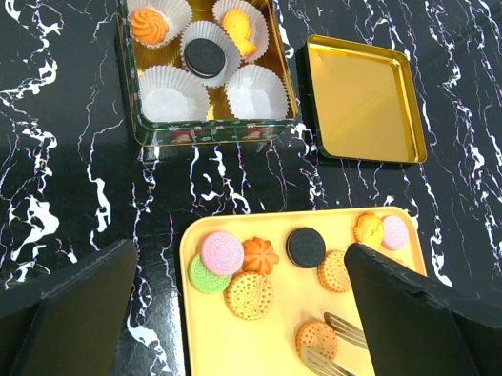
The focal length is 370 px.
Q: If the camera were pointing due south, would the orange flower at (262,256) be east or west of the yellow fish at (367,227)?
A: east
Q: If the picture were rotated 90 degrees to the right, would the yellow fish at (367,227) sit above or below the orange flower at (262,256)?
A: below
